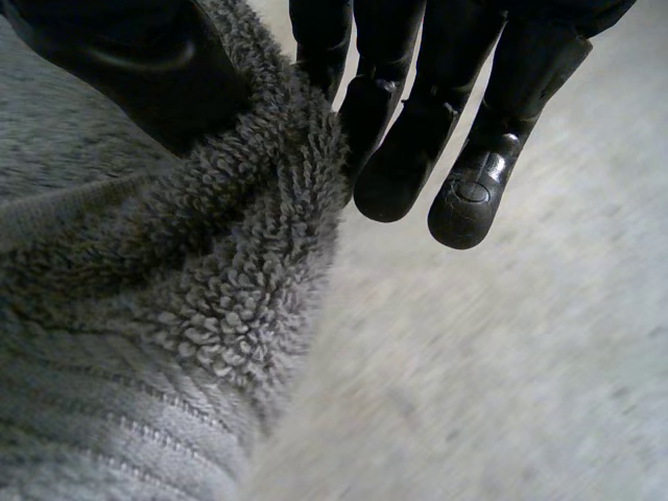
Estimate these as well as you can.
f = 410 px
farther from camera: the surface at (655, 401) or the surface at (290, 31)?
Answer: the surface at (290, 31)
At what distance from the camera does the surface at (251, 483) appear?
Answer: ~0.465 metres
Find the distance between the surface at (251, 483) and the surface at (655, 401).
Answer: ~0.570 metres
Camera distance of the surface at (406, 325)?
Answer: ~0.570 metres
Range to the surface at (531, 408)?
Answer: ~0.550 metres
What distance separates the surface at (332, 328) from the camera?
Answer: ~0.552 metres
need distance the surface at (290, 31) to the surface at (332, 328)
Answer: ~0.557 metres
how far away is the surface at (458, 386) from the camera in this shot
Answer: ~0.546 metres
